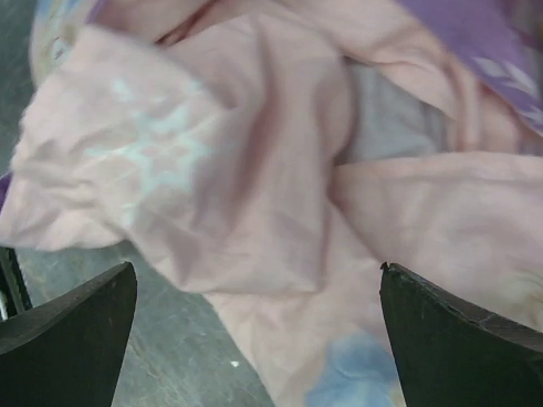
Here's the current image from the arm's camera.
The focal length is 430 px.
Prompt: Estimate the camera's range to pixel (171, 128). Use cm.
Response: 18.5 cm.

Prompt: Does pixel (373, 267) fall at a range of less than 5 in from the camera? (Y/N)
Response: N.

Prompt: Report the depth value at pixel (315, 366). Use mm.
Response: 211 mm.

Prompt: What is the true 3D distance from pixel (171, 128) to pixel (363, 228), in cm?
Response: 13.3 cm.

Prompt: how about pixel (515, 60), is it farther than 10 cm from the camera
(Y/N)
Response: Y.

